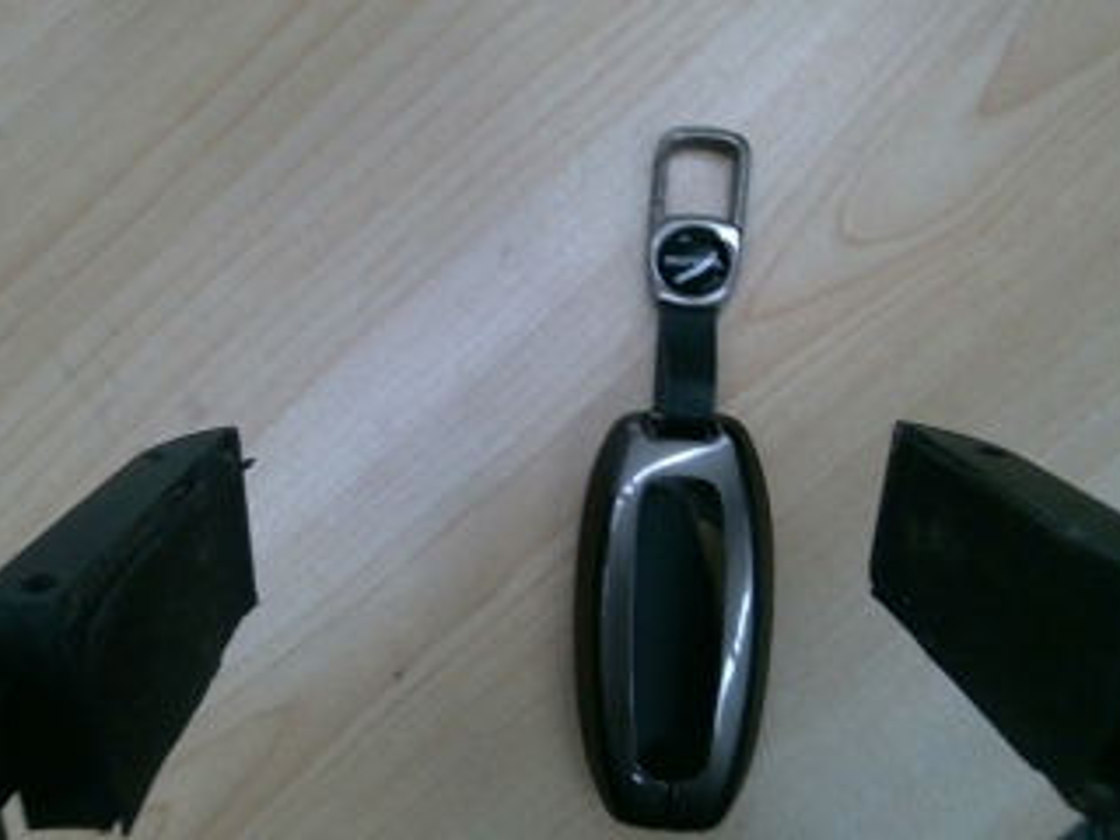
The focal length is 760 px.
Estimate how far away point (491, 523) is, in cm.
18.1
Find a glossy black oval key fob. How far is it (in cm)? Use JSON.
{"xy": [677, 523], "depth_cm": 16.0}
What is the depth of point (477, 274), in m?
0.18
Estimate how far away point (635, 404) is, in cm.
17.8
